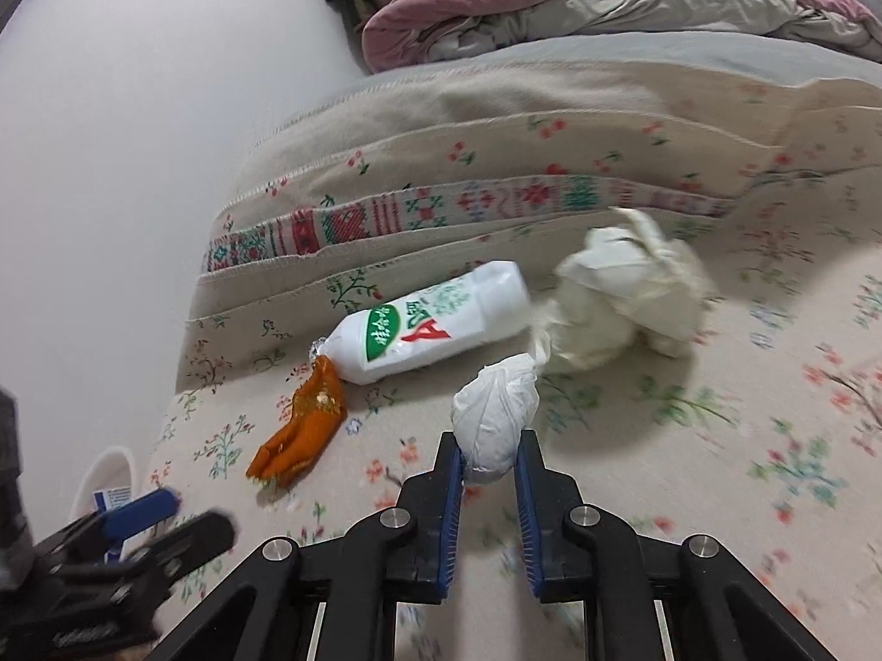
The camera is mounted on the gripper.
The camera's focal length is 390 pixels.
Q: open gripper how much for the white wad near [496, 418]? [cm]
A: Approx. 2.7 cm
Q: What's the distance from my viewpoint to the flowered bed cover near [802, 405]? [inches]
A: Approx. 4.8 in
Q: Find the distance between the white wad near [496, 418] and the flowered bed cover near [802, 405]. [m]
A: Approx. 0.128 m
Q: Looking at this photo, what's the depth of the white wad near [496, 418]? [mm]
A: Approx. 118 mm
